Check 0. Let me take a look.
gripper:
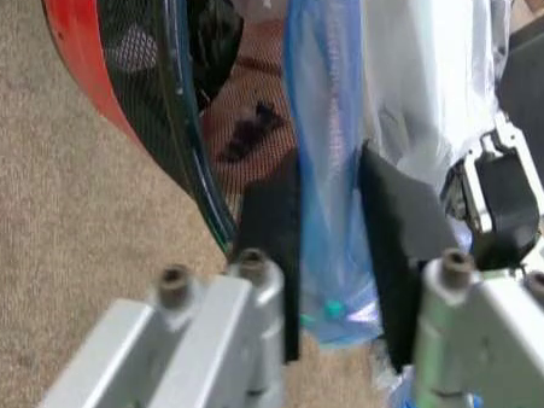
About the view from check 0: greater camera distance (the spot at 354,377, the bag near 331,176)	spot at 354,377
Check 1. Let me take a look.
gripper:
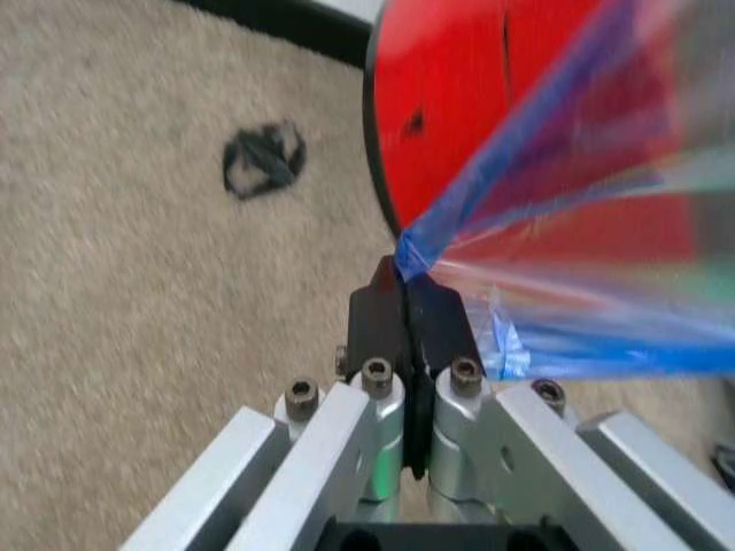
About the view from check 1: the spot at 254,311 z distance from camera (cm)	35.8
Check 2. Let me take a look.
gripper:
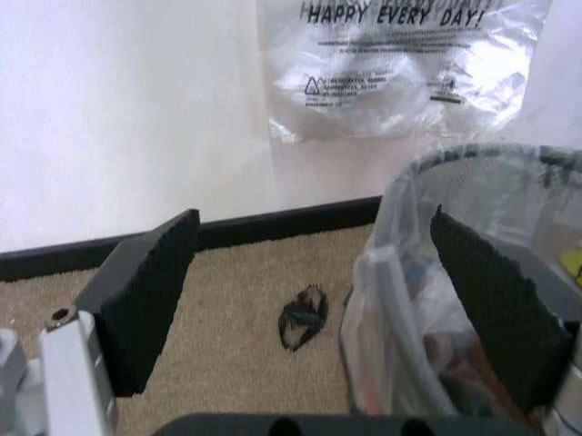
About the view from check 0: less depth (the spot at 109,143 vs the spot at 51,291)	spot at 51,291
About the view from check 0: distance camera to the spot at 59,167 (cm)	44.6
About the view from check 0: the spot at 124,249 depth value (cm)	47.5
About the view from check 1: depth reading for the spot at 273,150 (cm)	41.5
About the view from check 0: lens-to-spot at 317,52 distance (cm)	11.2
